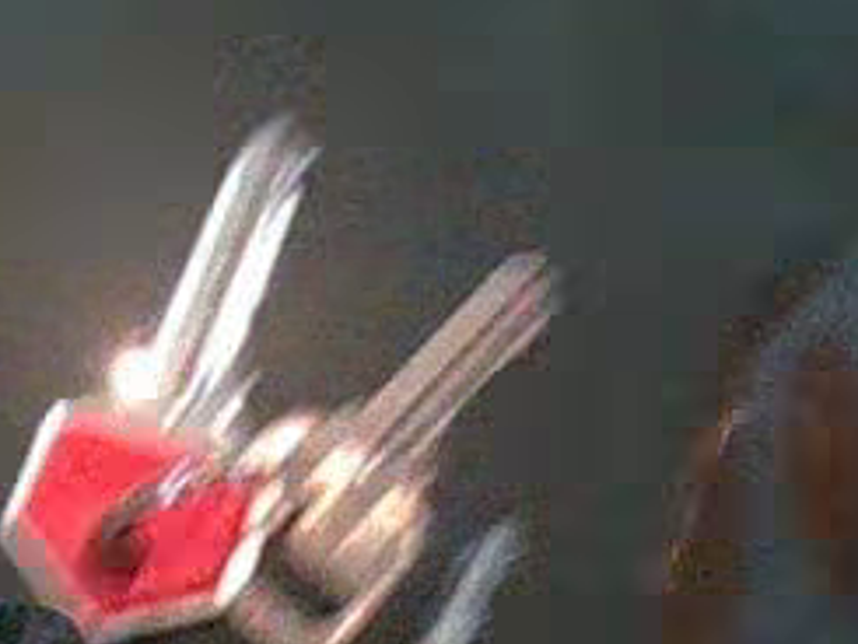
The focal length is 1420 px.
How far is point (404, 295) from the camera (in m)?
0.13
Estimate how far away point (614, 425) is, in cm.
13.2
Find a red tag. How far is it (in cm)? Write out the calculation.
Location: (92, 460)
Edge pixels: (17, 494), (241, 584)
Size in pixels = √((241 - 17)² + (584 - 494)²) = 241 px
Real size ≈ 2.0 cm
Depth = focal length × real size / size in pixels = 1420 × 2.0 / 241 = 11.8 cm
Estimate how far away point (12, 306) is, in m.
0.12
